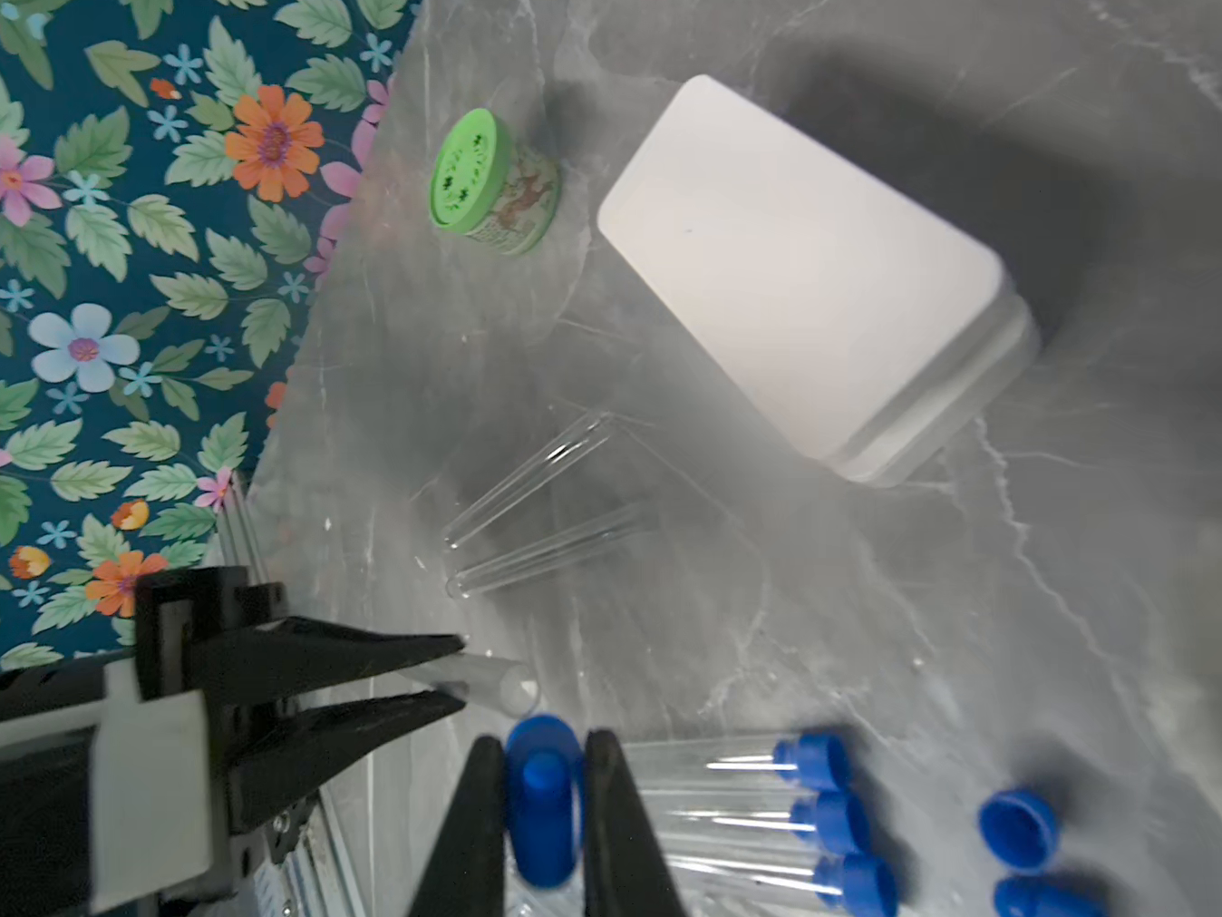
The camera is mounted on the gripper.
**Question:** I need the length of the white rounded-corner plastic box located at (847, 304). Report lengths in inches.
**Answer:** About 5.7 in

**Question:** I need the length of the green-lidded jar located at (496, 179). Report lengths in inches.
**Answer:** About 3.1 in

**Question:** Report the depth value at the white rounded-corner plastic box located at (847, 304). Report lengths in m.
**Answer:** About 0.171 m

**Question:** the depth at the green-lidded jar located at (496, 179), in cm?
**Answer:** About 33.5 cm

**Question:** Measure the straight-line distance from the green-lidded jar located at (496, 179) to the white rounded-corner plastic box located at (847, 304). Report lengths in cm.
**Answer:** About 21.7 cm

